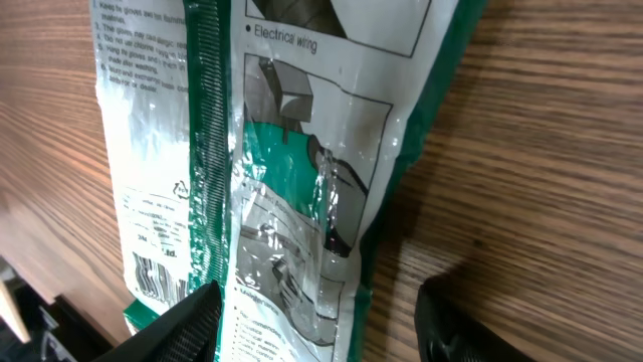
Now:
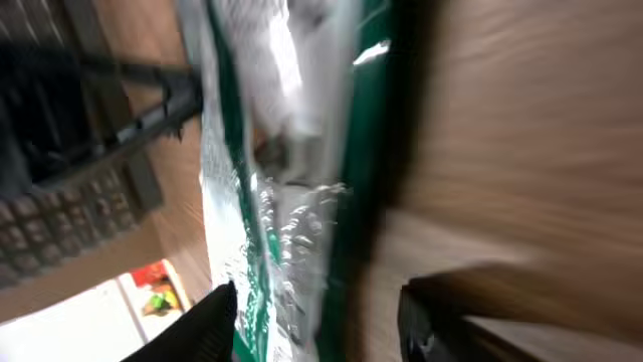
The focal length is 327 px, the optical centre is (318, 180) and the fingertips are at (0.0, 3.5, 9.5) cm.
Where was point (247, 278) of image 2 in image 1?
[189, 231]
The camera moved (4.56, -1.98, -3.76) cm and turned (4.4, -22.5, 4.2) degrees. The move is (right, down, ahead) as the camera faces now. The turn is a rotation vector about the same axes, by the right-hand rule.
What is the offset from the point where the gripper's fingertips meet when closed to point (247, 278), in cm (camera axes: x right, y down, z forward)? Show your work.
Match in image 1: (189, 231)
Lens distortion: small
Without the rotation = (189, 231) rotated by (-4.4, 22.5, -4.2) degrees = (327, 257)
Disparity in x = 327 − 247 = 80 px
Pixels from centre = 327 − 318 = 9 px
Depth = (focal length × move right − pixels from centre × move ahead) / disparity = (327 × 4.56 − 9 × (-3.76)) / 80 = (1491.12 − (-33.84)) / 80 = 1524.96 / 80 = 19.1 cm
Right of the camera = (x − centre x) × depth / focal length = (247 − 318) × 19.1 / 327 = -4.1 cm
Down from the camera = (y − centre y) × depth / focal length = (278 − 180) × 19.1 / 327 = 5.7 cm
From the fingertips = (right, down, depth) − fingertips = (-4.1, 5.7, 19.1) − (0.0, 3.5, 9.5) = (-4.1, 2.2, 9.6) cm
Would closing now pinch that exact spot? no
